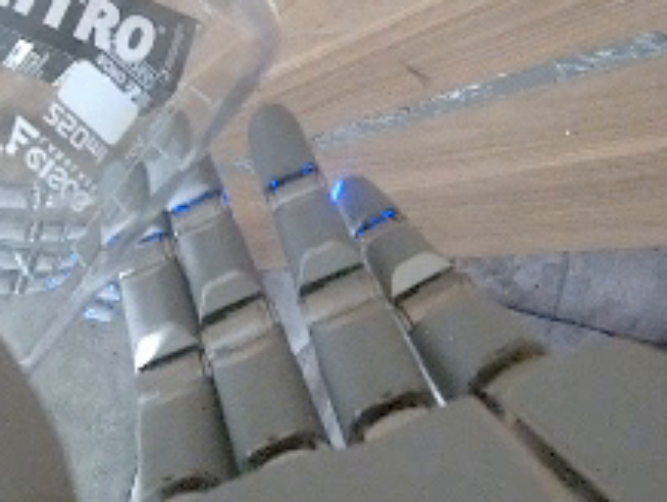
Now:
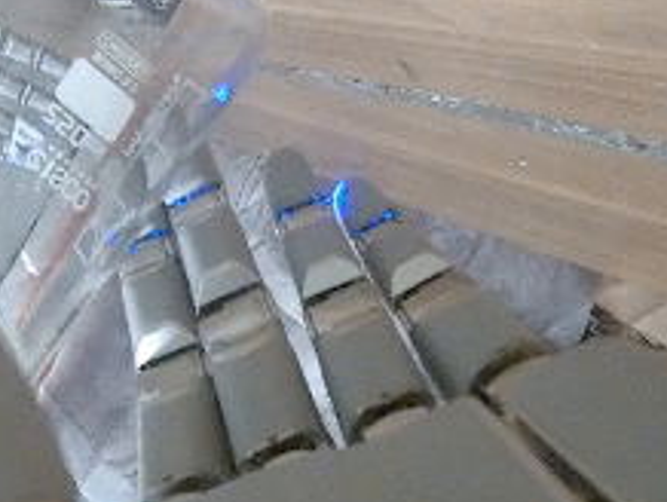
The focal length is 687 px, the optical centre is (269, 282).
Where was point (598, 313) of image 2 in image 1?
out of view
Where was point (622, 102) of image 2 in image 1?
out of view
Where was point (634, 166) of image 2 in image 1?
out of view
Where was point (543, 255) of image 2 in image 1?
[638, 250]
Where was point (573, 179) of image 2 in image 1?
[625, 124]
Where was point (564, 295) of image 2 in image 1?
out of view
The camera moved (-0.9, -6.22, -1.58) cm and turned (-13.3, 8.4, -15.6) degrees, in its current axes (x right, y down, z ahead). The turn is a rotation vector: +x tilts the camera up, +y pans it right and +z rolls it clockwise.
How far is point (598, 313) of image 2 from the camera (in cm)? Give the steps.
In image 1: out of view, so can't triangulate
Depth by eye ≈ 54.8 cm
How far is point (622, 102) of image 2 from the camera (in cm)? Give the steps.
In image 1: out of view, so can't triangulate
Depth by eye ≈ 27.8 cm
